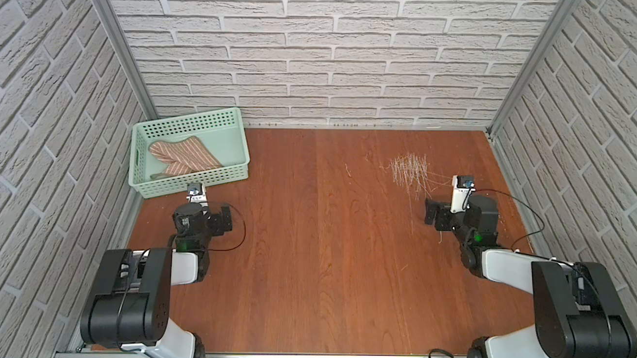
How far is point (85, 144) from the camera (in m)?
0.87
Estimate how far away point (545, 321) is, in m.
0.48
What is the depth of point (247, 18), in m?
0.96
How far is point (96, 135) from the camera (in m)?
0.92
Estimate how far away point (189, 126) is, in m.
1.18
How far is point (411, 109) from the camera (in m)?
1.22
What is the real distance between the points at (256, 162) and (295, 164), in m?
0.13
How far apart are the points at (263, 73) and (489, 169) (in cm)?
77.8
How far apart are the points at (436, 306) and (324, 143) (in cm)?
59.2
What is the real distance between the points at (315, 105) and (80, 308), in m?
0.87
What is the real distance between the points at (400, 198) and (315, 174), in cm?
26.7
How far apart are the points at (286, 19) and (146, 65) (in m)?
0.46
